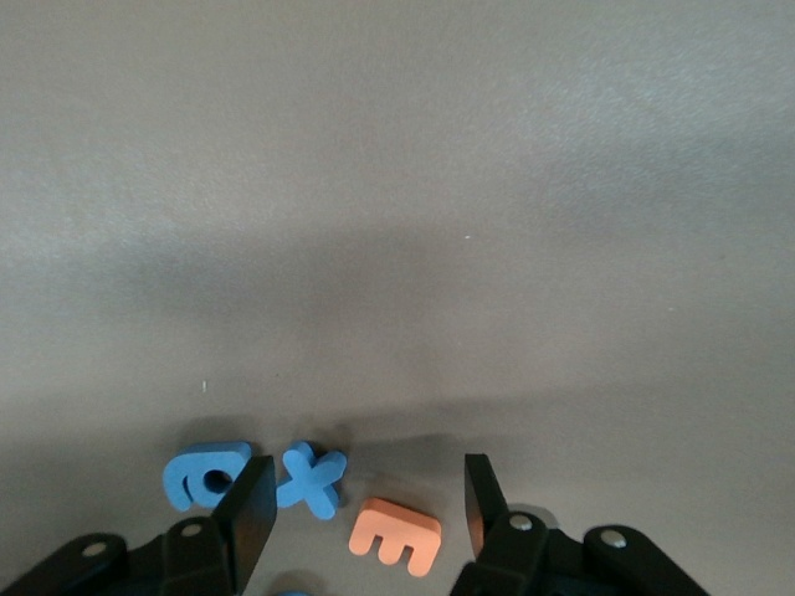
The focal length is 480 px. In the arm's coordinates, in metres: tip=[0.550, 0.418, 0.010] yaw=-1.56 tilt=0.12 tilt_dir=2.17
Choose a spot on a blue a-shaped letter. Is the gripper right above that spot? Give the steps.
Blue a-shaped letter: at (205, 474)
Going straight down, the gripper lands at: (374, 455)
Offset right in the image ≈ -0.061 m
Offset up in the image ≈ -0.005 m
Image right, in the arm's axes = (cos(yaw), sin(yaw)) = (cos(-1.56), sin(-1.56)) = (0.011, -1.000)
Image up, in the arm's axes = (-sin(yaw), cos(yaw)) = (1.000, 0.011)
Move = offset right * image right + offset up * image up = -0.061 * (0.011, -1.000) + (-0.005) * (1.000, 0.011) = (-0.006, 0.061) m
Target = tip + move = (0.550, 0.418) + (-0.006, 0.061) = (0.544, 0.479) m
Length of the move = sqrt((-0.006)^2 + 0.061^2) = 0.061 m
Lined up (within 0.02 m)? 0.061 >= 0.02, so no
